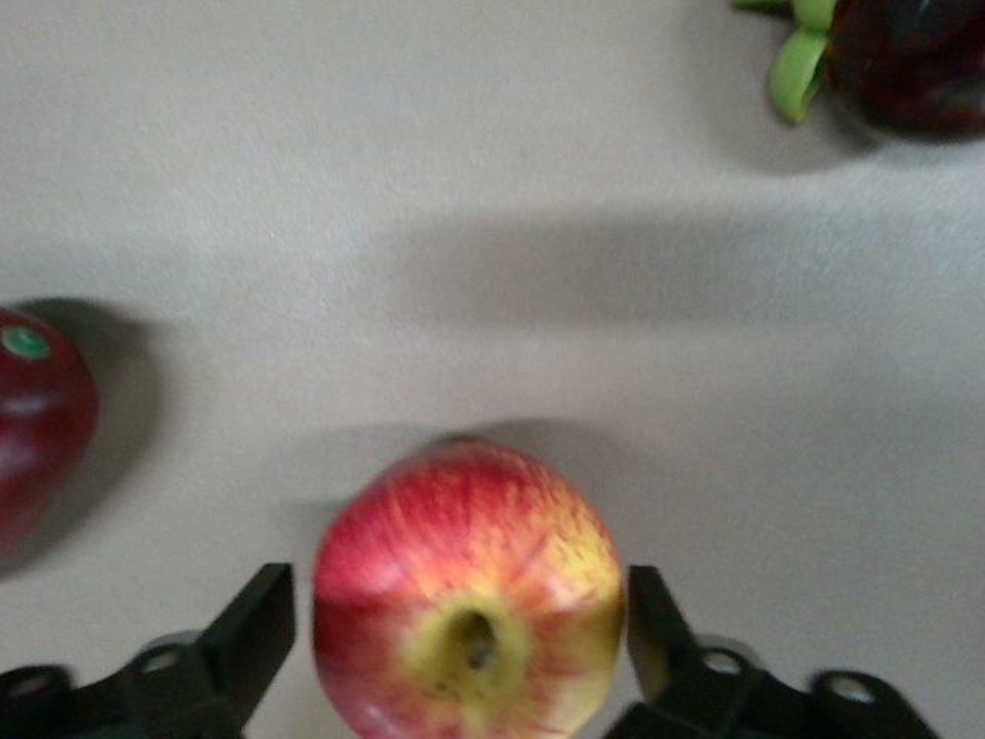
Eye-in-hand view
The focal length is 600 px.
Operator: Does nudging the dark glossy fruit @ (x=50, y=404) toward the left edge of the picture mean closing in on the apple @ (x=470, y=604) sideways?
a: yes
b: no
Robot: b
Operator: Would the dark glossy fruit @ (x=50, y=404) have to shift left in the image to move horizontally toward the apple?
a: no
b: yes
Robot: a
